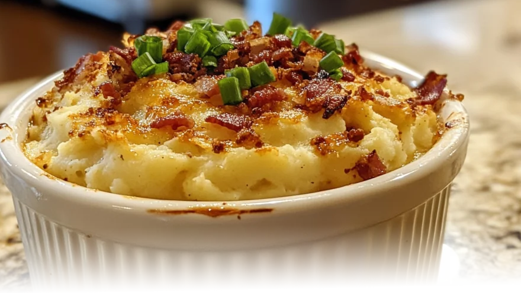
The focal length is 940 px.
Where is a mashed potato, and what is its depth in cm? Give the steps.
Location: (226, 137)
Opposite edges: (29, 128), (436, 119)
Size in pixels = √((436 - 29)² + (128 - 119)²) = 407 px
Real size ≈ 9.4 cm
Distance from the camera = focal length × real size / size in pixels = 940 × 9.4 / 407 = 21.7 cm
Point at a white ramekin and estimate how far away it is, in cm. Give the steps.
Location: (234, 231)
Opposite edges: (19, 227), (441, 223)
Size in pixels = √((441 - 19)² + (227 - 223)²) = 422 px
Real size ≈ 9.1 cm
Distance from the camera = focal length × real size / size in pixels = 940 × 9.1 / 422 = 20.3 cm
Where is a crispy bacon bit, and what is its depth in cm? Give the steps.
Location: (230, 121)
Opposite edges: (205, 118), (251, 124)
Size in pixels = √((251 - 205)² + (124 - 118)²) = 46 px
Real size ≈ 1.1 cm
Distance from the camera = focal length × real size / size in pixels = 940 × 1.1 / 46 = 22.5 cm
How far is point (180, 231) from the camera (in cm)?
19.6
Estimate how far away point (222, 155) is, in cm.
20.6
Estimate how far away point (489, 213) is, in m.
0.288
